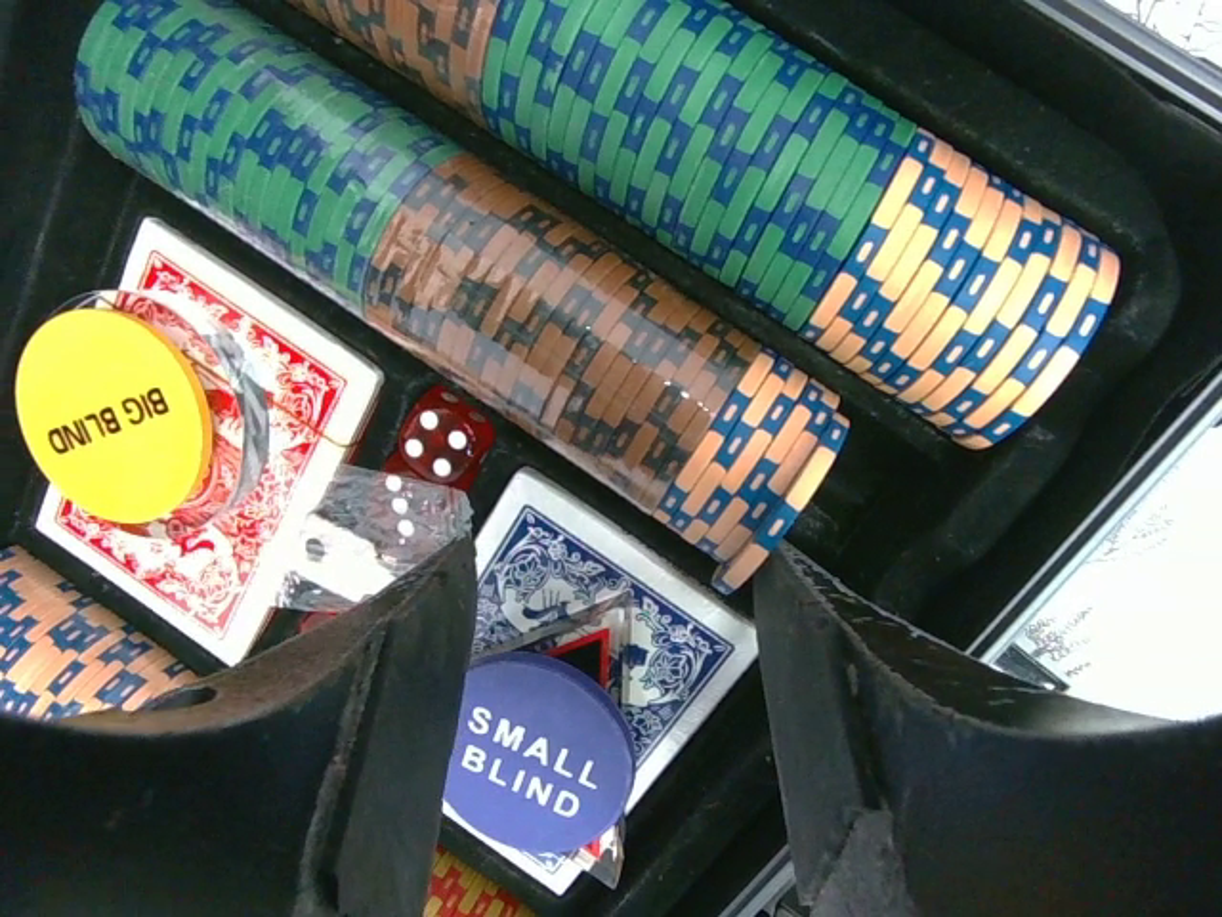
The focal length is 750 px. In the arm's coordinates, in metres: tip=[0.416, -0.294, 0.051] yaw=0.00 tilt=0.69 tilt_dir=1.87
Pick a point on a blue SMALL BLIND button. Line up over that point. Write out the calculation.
Blue SMALL BLIND button: pixel (539, 755)
Going straight down, the gripper lands at: (624, 542)
Gap right in the picture ≈ -0.016 m
Gap up in the picture ≈ -0.045 m
Picture right, in the arm's axes = (cos(yaw), sin(yaw)) = (cos(0.00), sin(0.00)) = (1.000, 0.000)
Picture up, in the arm's axes = (-sin(yaw), cos(yaw)) = (0.000, 1.000)
Move = gap right × picture right + gap up × picture up = -0.016 × (1.000, 0.000) + (-0.045) × (0.000, 1.000) = (-0.016, -0.045) m
New position = tip + move = (0.416, -0.294) + (-0.016, -0.045) = (0.400, -0.339) m
Length of the move = √((-0.016)² + (-0.045)²) = 0.048 m
Lined up before the move (within 0.02 m)? 0.048 ≥ 0.02, so no
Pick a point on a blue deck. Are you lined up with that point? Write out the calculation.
Blue deck: pixel (640, 574)
Going straight down, the gripper lands at: (624, 542)
Gap right in the picture ≈ 0.003 m
Gap up in the picture ≈ -0.007 m
Picture right, in the arm's axes = (cos(yaw), sin(yaw)) = (cos(0.00), sin(0.00)) = (1.000, 0.000)
Picture up, in the arm's axes = (-sin(yaw), cos(yaw)) = (0.000, 1.000)
Move = gap right × picture right + gap up × picture up = 0.003 × (1.000, 0.000) + (-0.007) × (0.000, 1.000) = (0.003, -0.007) m
New position = tip + move = (0.416, -0.294) + (0.003, -0.007) = (0.419, -0.301) m
Length of the move = √(0.003² + (-0.007)²) = 0.008 m
Lined up (within 0.02 m)? 0.008 < 0.02, so yes
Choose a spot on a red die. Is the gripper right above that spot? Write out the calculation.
Red die: pixel (442, 442)
Going straight down, the gripper lands at: (624, 542)
Gap right in the picture ≈ -0.041 m
Gap up in the picture ≈ 0.020 m
Picture right, in the arm's axes = (cos(yaw), sin(yaw)) = (cos(0.00), sin(0.00)) = (1.000, 0.000)
Picture up, in the arm's axes = (-sin(yaw), cos(yaw)) = (0.000, 1.000)
Move = gap right × picture right + gap up × picture up = -0.041 × (1.000, 0.000) + 0.020 × (0.000, 1.000) = (-0.041, 0.020) m
New position = tip + move = (0.416, -0.294) + (-0.041, 0.020) = (0.375, -0.274) m
Length of the move = √((-0.041)² + 0.020²) = 0.046 m
Lined up (within 0.02 m)? 0.046 ≥ 0.02, so no
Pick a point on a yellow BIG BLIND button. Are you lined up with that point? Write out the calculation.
Yellow BIG BLIND button: pixel (109, 415)
Going straight down, the gripper lands at: (624, 542)
Gap right in the picture ≈ -0.112 m
Gap up in the picture ≈ 0.025 m
Picture right, in the arm's axes = (cos(yaw), sin(yaw)) = (cos(0.00), sin(0.00)) = (1.000, 0.000)
Picture up, in the arm's axes = (-sin(yaw), cos(yaw)) = (0.000, 1.000)
Move = gap right × picture right + gap up × picture up = -0.112 × (1.000, 0.000) + 0.025 × (0.000, 1.000) = (-0.112, 0.025) m
New position = tip + move = (0.416, -0.294) + (-0.112, 0.025) = (0.304, -0.269) m
Length of the move = √((-0.112)² + 0.025²) = 0.115 m
Lined up (within 0.02 m)? 0.115 ≥ 0.02, so no
